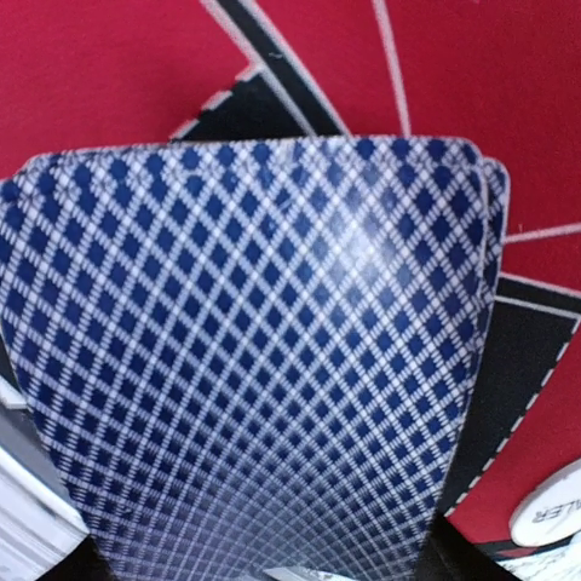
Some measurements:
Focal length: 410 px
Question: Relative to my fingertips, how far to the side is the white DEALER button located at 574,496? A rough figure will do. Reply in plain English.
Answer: The TCP must translate sideways to align with the white DEALER button located at 574,496, by 10 cm right.

